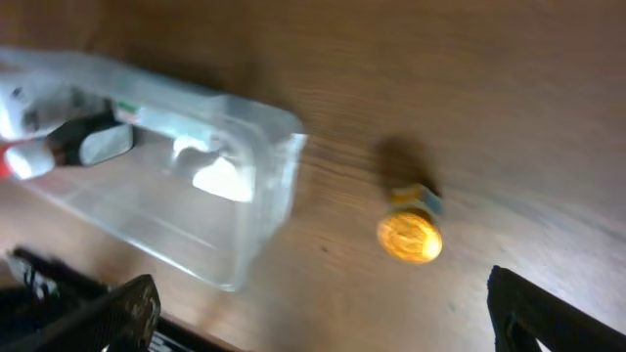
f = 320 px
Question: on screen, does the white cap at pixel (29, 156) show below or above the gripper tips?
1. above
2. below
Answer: 1

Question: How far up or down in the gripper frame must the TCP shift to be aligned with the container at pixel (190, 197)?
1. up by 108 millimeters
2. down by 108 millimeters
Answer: 2

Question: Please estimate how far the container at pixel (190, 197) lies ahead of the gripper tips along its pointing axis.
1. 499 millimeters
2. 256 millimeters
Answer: 2

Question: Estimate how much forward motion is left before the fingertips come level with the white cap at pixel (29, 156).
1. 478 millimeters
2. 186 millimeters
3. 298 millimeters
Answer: 2

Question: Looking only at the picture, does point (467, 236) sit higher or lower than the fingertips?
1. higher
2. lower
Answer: 1

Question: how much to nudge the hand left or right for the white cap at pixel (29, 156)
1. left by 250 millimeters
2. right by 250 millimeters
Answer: 1

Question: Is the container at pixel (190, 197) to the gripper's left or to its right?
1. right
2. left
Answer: 2

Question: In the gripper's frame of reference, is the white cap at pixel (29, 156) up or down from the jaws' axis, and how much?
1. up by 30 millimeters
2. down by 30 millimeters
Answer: 2

